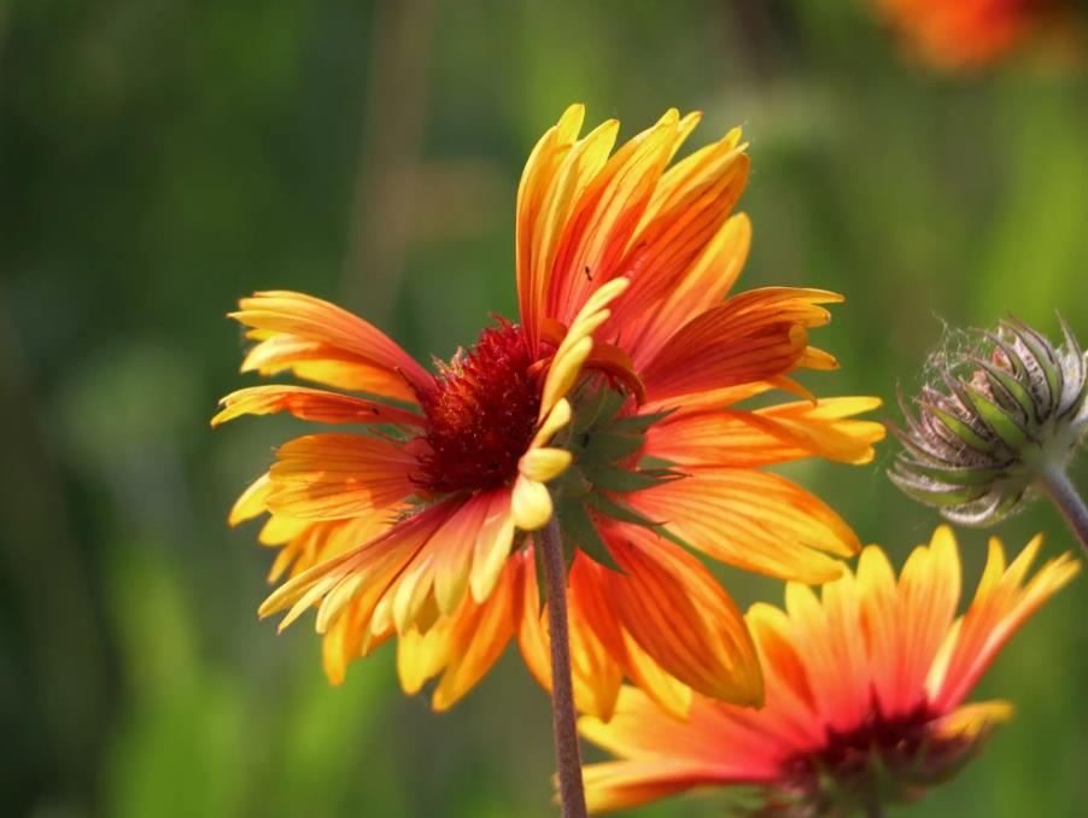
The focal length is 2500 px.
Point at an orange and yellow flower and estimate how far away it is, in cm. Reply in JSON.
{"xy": [560, 443], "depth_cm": 24.7}
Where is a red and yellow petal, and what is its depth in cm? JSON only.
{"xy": [767, 433], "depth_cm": 24.7}
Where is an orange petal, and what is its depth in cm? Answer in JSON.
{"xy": [542, 216], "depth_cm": 24.2}
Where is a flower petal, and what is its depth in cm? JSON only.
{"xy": [753, 521], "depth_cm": 24.7}
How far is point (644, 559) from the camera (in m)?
0.25
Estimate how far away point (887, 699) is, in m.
0.26
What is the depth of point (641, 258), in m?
0.25
